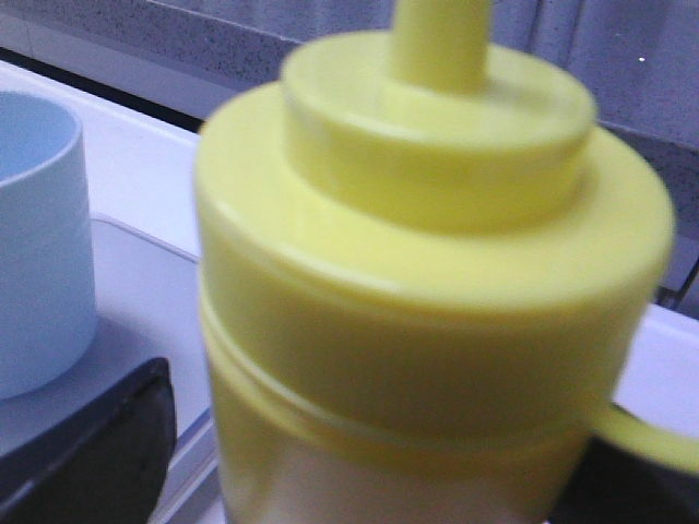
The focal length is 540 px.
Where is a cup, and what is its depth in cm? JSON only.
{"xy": [47, 277], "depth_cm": 16.2}
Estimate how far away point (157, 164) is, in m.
0.400
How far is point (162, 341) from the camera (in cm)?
21.0
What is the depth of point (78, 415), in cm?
8.9
